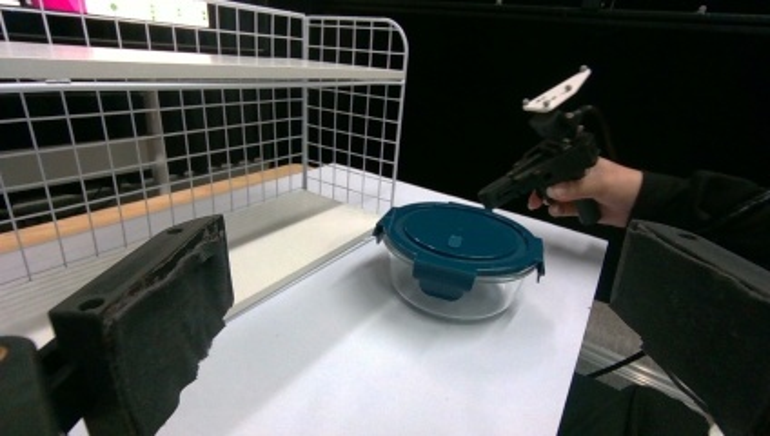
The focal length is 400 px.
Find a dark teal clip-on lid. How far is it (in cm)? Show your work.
Position in the image: (460, 242)
Opposite edges: (398, 250), (542, 250)
Size in the image = 542 − 398 = 144 px
Real size ≈ 13.3 cm
Distance from the camera = focal length × real size ÷ size in the image = 400 × 13.3 ÷ 144 = 36.9 cm
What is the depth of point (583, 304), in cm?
40.2
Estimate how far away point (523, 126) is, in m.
1.21
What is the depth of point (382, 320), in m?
0.35
